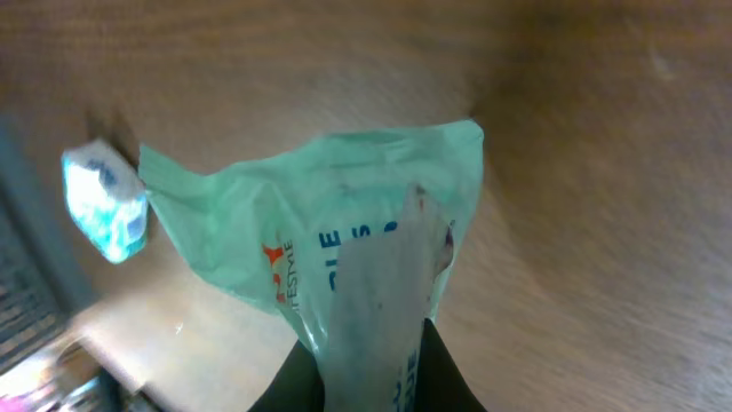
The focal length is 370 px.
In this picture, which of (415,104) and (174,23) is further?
(174,23)

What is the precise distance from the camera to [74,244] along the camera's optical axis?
0.482m

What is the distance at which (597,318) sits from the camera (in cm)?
10.4

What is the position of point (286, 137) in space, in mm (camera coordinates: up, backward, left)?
(27, -152, 31)

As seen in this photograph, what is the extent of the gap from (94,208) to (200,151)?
0.117 metres

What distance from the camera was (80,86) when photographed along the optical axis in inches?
10.37

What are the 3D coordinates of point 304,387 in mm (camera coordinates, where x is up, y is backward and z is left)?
(-32, -64, 10)

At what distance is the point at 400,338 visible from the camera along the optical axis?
0.070m

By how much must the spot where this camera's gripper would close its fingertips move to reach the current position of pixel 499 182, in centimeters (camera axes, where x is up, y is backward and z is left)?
(4.1, -1.0, -3.9)

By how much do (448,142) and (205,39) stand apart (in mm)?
120

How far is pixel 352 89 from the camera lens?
123mm

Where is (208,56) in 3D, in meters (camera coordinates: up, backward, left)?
(0.065, -0.161, 0.067)

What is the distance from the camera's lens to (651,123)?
7.9cm

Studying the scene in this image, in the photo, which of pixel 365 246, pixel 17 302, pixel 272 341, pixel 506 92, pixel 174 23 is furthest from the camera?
pixel 17 302

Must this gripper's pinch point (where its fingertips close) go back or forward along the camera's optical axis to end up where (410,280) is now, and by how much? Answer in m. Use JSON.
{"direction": "back", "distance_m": 0.020}

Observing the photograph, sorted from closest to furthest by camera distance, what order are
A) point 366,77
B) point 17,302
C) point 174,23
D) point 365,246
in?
point 365,246
point 366,77
point 174,23
point 17,302

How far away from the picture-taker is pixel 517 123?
0.095 metres

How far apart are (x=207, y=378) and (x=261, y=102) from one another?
13.16 inches

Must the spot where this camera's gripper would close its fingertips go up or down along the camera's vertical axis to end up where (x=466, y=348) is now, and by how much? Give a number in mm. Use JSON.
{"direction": "down", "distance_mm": 19}

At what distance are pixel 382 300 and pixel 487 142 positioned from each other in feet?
0.184

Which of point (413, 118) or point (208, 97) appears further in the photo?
point (208, 97)

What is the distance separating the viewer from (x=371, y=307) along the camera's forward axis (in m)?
0.071

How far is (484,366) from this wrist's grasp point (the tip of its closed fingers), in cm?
6.7

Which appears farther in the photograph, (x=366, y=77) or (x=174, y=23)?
(x=174, y=23)

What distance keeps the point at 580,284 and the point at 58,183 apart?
52.6 centimetres

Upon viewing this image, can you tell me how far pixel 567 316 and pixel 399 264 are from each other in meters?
0.067

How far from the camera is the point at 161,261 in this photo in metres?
0.312
